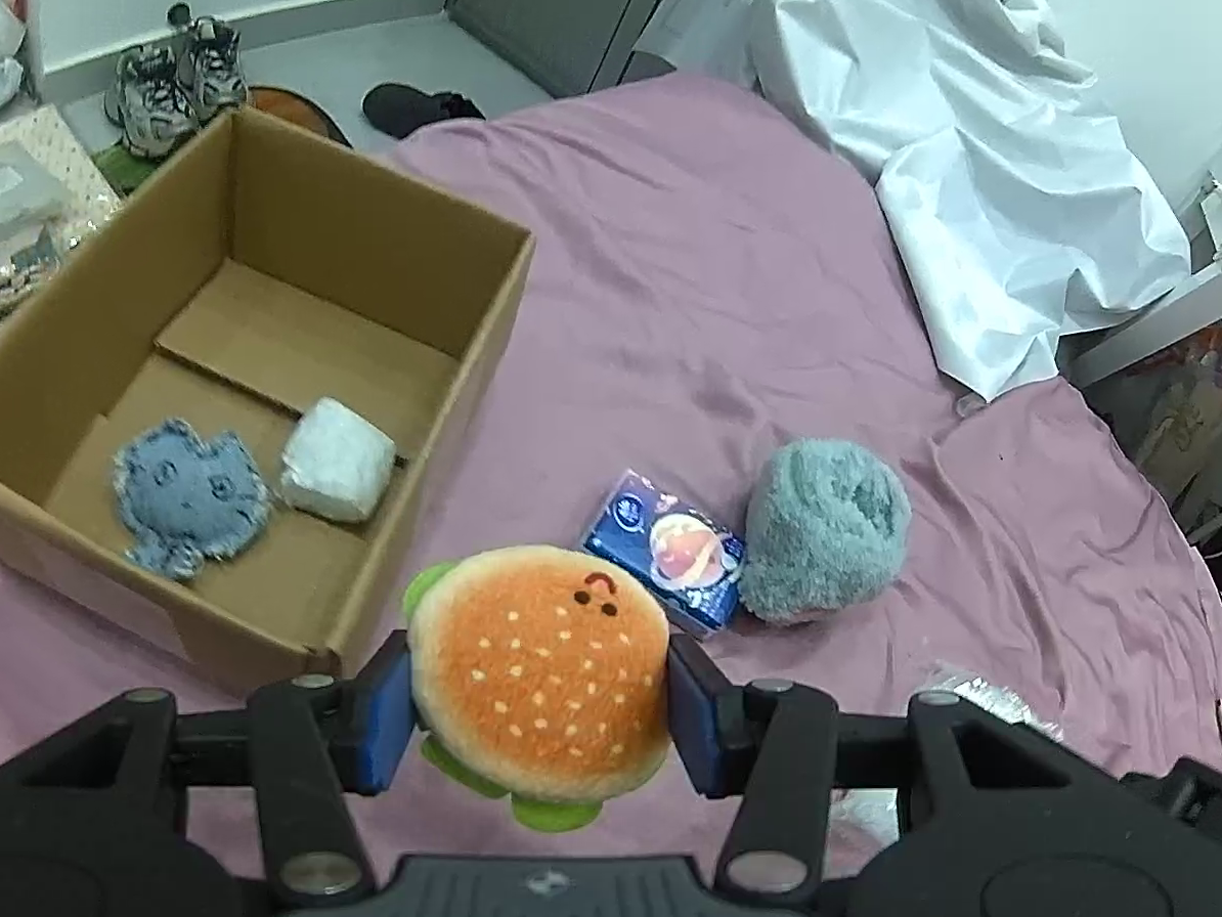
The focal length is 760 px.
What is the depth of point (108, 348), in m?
0.270
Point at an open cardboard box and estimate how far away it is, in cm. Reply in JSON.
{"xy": [440, 421], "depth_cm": 23.4}
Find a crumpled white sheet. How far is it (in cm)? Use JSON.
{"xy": [963, 123], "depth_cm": 64.3}
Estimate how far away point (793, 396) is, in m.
0.418
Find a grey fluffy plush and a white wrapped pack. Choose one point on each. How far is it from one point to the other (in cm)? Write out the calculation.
Grey fluffy plush: at (823, 531), depth ≈ 29.7 cm
White wrapped pack: at (338, 473), depth ≈ 28.3 cm
Gap in the image plane ≈ 19.4 cm
Depth gap = 29.7 − 28.3 = 1.4 cm
Straight-line distance = √(gap in the image plane² + depth gap²) = √(19.4² + 1.4²) = 19.5 cm
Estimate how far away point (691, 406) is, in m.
0.388
